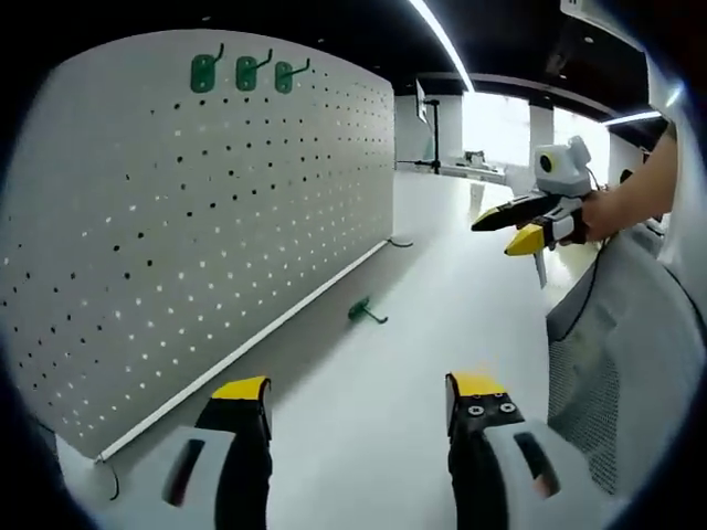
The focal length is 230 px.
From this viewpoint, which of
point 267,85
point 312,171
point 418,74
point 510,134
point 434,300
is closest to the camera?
point 267,85

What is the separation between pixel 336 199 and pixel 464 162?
3858mm

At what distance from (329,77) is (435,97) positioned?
5632 mm

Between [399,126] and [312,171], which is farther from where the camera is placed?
[399,126]

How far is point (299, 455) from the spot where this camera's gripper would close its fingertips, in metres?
0.124

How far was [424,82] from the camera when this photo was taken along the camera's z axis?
3710mm

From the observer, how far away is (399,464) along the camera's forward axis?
144 millimetres

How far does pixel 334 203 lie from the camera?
34.3 centimetres

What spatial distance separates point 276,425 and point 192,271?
6.64 inches

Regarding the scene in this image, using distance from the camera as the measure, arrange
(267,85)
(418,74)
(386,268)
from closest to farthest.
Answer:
(267,85) → (386,268) → (418,74)

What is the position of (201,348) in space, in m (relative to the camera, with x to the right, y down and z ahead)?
(-0.170, 0.086, 0.206)

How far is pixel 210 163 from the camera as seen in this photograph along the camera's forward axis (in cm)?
17.0

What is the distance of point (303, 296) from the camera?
338 mm

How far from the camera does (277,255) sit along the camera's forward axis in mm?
277

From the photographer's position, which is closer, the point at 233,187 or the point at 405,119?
the point at 233,187

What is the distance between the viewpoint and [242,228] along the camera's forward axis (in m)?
0.224

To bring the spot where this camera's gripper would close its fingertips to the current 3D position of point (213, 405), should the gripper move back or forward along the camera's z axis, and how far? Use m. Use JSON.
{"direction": "back", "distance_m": 0.056}

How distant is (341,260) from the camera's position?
15.81 inches

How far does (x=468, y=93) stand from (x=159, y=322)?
608.2 centimetres

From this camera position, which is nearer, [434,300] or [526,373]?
[526,373]

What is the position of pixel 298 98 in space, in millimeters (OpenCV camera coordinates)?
(-71, -210, 224)

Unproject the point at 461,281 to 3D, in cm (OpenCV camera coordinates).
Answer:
(18.5, 1.9, 38.5)

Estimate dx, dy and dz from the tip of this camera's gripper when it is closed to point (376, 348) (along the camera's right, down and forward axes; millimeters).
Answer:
(26, 43, 143)

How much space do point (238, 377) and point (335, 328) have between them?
141 mm

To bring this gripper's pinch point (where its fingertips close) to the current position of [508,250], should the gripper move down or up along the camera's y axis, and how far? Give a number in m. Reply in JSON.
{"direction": "up", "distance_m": 0.071}

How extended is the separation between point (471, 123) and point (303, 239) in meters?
5.590

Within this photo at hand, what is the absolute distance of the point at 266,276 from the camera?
270 mm
